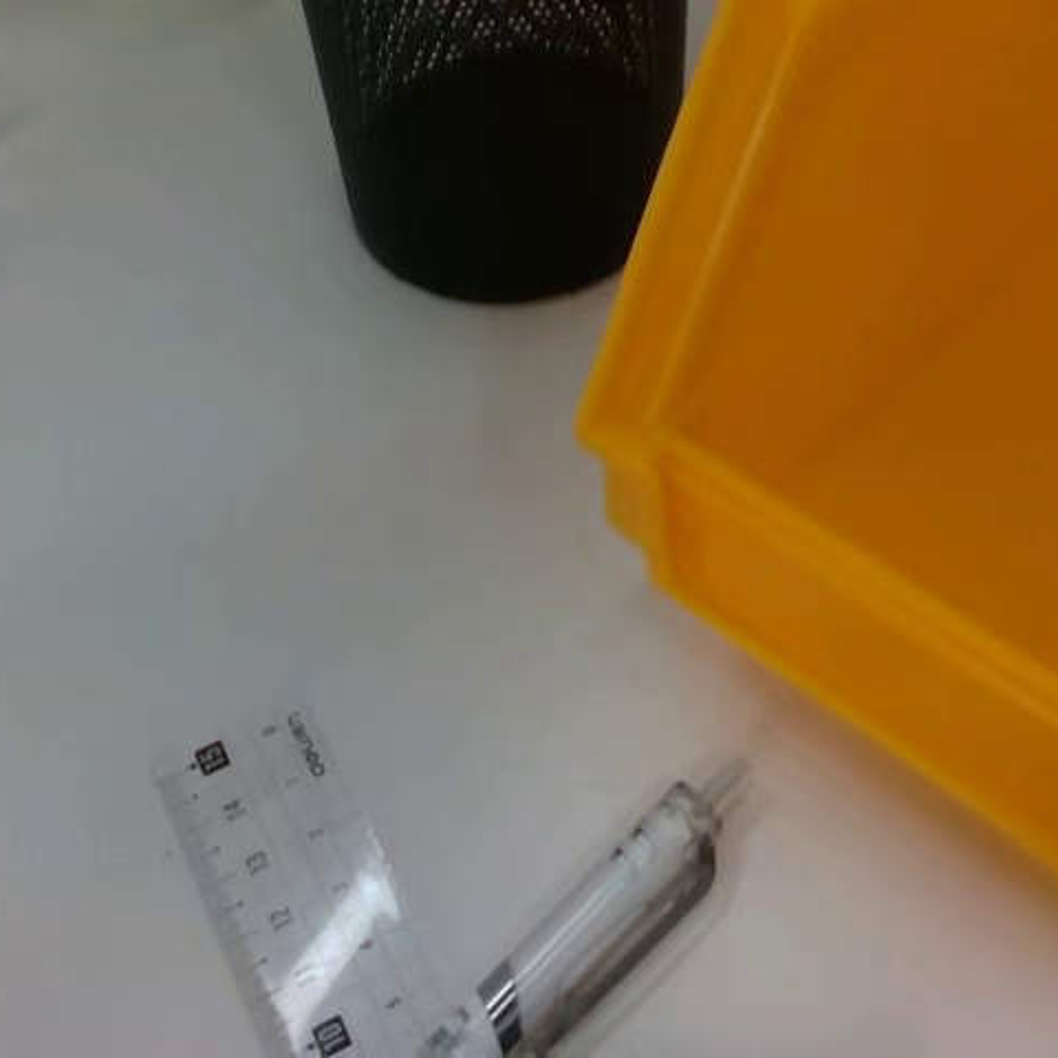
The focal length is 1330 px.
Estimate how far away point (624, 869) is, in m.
0.232
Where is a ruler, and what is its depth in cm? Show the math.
Pixel: (300, 893)
Opposite edges: (219, 936), (386, 866)
Size in the image = sqrt((386 - 219)^2 + (936 - 866)^2) = 181 px
Actual size ≈ 3.1 cm
Depth = focal length * actual size / size in the image = 1330 * 3.1 / 181 = 22.8 cm
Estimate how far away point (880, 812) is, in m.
0.234
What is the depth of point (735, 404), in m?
0.223
